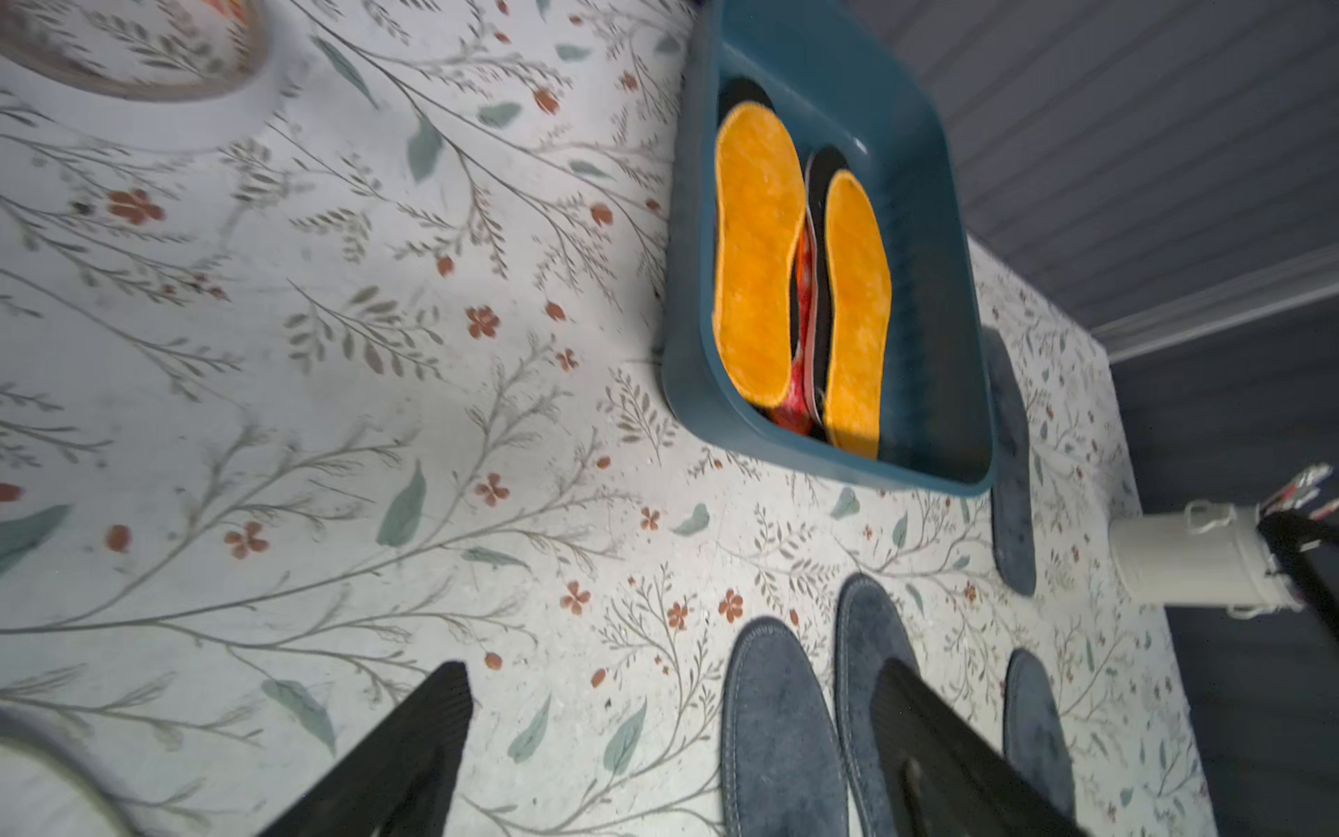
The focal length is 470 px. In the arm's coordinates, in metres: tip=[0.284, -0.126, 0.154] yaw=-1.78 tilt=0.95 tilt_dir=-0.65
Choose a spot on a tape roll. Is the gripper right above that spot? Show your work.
Tape roll: pixel (206, 114)
Spot straight below the gripper: (510, 641)
Gap right in the picture ≈ -0.142 m
Gap up in the picture ≈ 0.183 m
Picture right, in the arm's axes = (cos(yaw), sin(yaw)) = (cos(-1.78), sin(-1.78)) = (-0.208, -0.978)
Picture up, in the arm's axes = (-sin(yaw), cos(yaw)) = (0.978, -0.208)
Move = gap right × picture right + gap up × picture up = -0.142 × (-0.208, -0.978) + 0.183 × (0.978, -0.208) = (0.209, 0.101) m
Target = tip + move = (0.284, -0.126) + (0.209, 0.101) = (0.493, -0.025) m
Length of the move = √(0.209² + 0.101²) = 0.232 m
Lined up (within 0.02 m)? 0.232 ≥ 0.02, so no
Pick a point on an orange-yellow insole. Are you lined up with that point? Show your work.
Orange-yellow insole: pixel (760, 181)
Spot straight below the gripper: (510, 641)
Gap right in the picture ≈ 0.121 m
Gap up in the picture ≈ 0.262 m
Picture right, in the arm's axes = (cos(yaw), sin(yaw)) = (cos(-1.78), sin(-1.78)) = (-0.208, -0.978)
Picture up, in the arm's axes = (-sin(yaw), cos(yaw)) = (0.978, -0.208)
Move = gap right × picture right + gap up × picture up = 0.121 × (-0.208, -0.978) + 0.262 × (0.978, -0.208) = (0.231, -0.173) m
Target = tip + move = (0.284, -0.126) + (0.231, -0.173) = (0.515, -0.299) m
Length of the move = √(0.231² + (-0.173)²) = 0.289 m
Lined up (within 0.02 m)? 0.289 ≥ 0.02, so no
